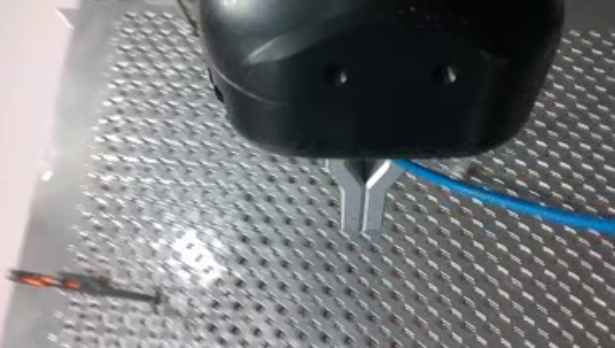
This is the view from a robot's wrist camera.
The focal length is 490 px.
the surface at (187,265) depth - 0.452 m.
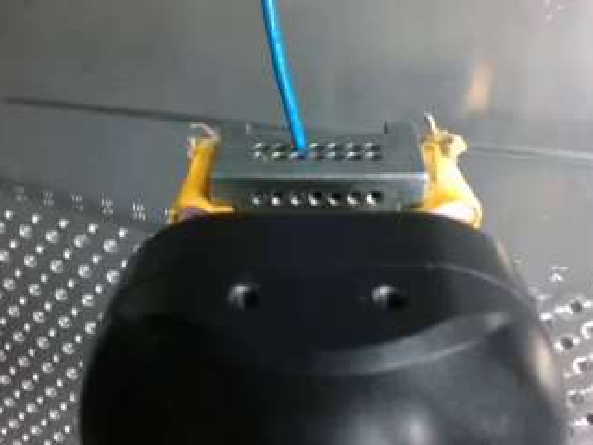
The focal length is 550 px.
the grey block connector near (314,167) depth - 0.124 m.
